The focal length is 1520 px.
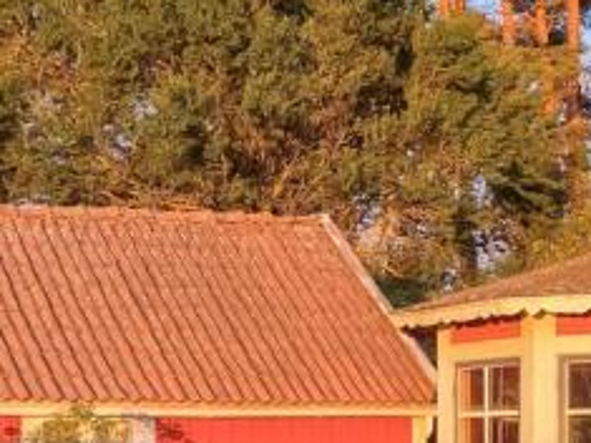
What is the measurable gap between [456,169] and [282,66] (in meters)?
3.17

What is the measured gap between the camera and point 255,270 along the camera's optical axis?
15.9 metres

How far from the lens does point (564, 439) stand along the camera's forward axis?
12.1 m

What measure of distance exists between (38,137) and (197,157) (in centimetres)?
294

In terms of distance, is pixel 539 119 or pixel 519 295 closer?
pixel 519 295

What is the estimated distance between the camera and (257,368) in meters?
14.1

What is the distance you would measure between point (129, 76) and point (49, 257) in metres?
9.52

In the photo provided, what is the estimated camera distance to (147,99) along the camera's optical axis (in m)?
24.2

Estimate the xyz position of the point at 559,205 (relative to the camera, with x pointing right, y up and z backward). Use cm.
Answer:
(437, 25, -2589)

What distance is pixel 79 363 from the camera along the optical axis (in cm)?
1340

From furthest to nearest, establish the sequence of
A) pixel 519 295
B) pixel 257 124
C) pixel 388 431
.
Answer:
pixel 257 124, pixel 388 431, pixel 519 295

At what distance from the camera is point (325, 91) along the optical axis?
24141 millimetres

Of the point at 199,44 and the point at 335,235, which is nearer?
the point at 335,235

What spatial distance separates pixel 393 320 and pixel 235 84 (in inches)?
404

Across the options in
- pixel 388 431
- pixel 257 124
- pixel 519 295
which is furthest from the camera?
pixel 257 124

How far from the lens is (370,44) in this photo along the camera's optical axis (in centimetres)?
2515

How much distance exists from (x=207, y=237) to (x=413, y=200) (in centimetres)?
836

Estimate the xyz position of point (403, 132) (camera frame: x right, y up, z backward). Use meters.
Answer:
(1.68, 1.39, -24.32)

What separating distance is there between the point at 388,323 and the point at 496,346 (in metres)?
2.81

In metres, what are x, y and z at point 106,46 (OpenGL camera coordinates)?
(-3.00, 2.78, -24.28)

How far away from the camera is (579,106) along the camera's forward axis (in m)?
28.3

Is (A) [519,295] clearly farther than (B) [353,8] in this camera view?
No

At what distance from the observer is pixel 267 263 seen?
1614 cm
